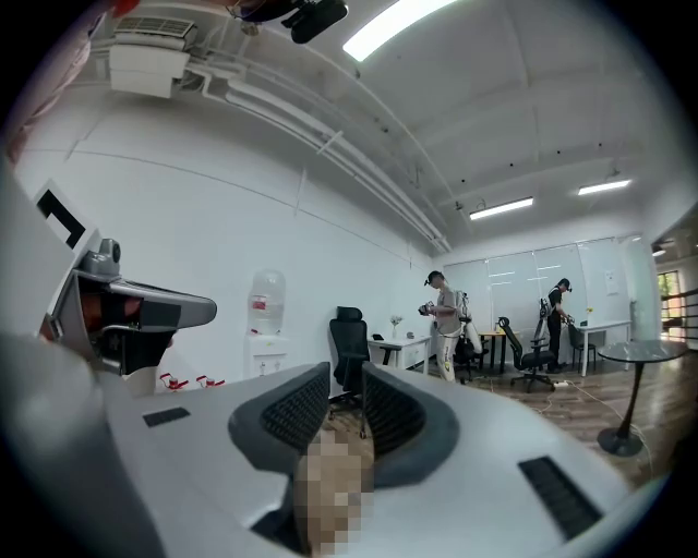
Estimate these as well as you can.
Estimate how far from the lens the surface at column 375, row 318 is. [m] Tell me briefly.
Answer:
2.24 m, roughly.
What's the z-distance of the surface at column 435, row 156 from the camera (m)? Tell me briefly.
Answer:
The camera is 2.27 m from the surface at column 435, row 156.
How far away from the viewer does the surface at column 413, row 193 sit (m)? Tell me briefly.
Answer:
Close to 3.12 m.
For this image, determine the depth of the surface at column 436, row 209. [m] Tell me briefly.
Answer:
3.18 m or so.
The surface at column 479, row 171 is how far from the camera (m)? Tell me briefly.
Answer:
2.34 m or so.
